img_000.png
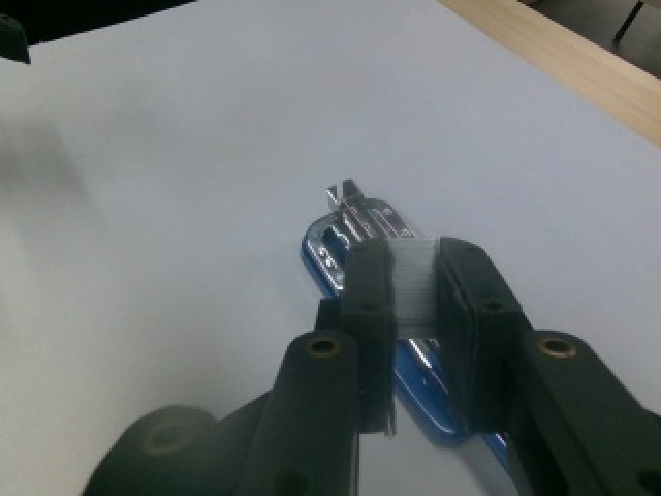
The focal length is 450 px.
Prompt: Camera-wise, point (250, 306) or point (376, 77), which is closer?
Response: point (250, 306)

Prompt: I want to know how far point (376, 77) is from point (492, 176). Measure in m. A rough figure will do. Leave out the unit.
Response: 0.13

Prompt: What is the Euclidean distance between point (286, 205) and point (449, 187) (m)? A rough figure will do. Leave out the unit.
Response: 0.10

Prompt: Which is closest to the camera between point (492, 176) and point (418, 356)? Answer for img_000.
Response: point (418, 356)

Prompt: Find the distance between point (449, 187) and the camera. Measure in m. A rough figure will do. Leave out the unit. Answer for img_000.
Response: 0.28

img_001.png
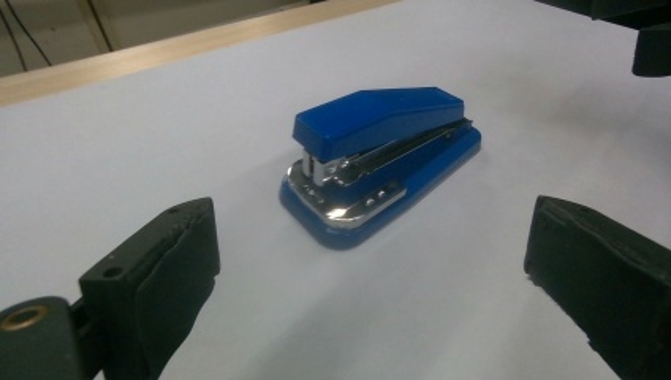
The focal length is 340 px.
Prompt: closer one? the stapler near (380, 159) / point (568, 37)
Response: stapler near (380, 159)

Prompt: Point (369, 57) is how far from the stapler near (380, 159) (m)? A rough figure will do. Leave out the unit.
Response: 0.17

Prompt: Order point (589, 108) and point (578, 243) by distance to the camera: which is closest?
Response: point (578, 243)

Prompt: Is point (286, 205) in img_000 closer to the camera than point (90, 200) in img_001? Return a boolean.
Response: false

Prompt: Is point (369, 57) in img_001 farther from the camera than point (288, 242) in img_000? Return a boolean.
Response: true

